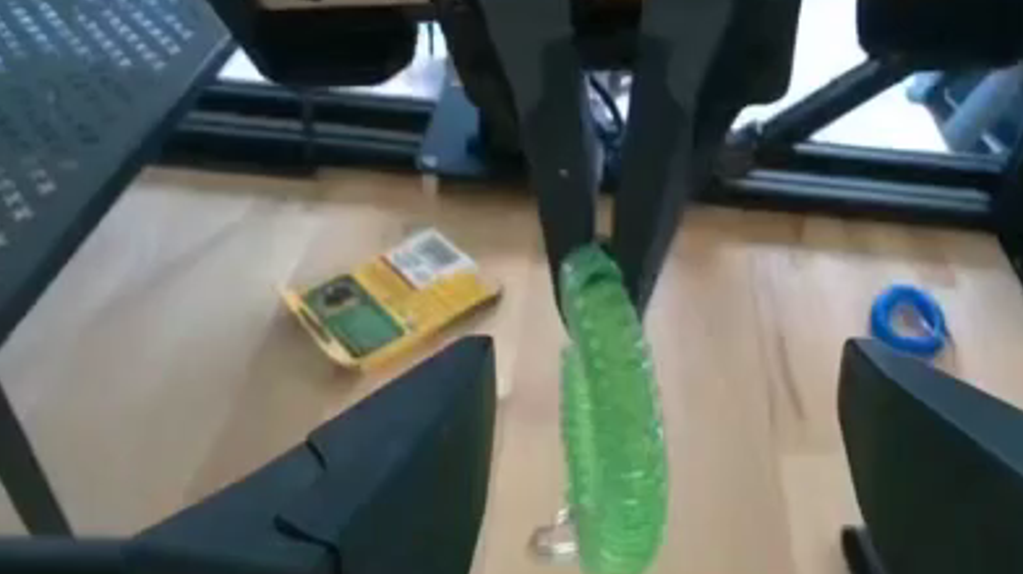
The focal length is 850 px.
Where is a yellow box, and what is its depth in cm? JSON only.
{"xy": [387, 298], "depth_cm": 48.7}
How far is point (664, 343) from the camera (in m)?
0.493
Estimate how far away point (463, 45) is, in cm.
18.4
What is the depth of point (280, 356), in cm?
45.9
